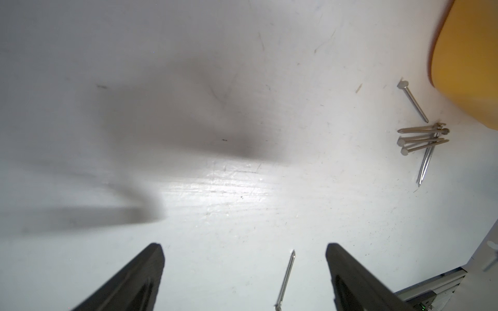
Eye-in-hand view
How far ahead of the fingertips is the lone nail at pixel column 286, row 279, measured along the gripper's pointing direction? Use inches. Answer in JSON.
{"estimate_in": 2}

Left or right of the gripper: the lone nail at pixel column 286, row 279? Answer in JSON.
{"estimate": "right"}

